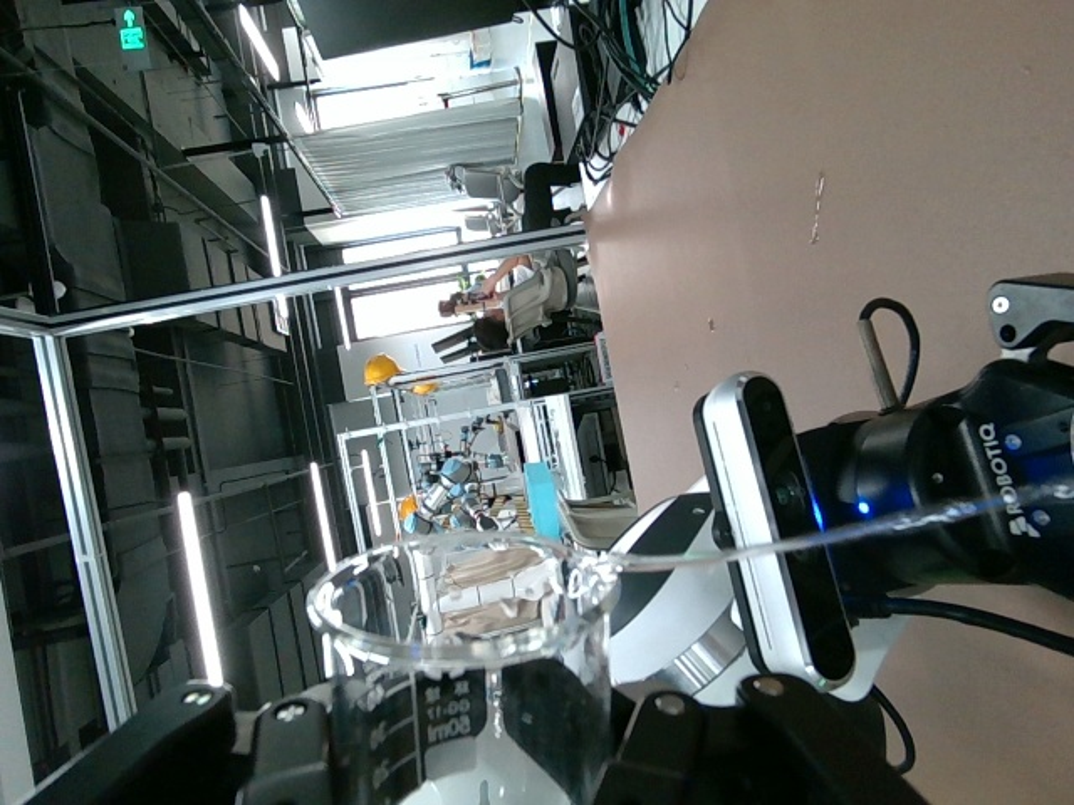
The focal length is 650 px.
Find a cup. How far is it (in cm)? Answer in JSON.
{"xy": [464, 641], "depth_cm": 10.5}
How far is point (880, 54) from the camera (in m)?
0.427
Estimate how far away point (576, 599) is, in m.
0.126
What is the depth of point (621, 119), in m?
1.031
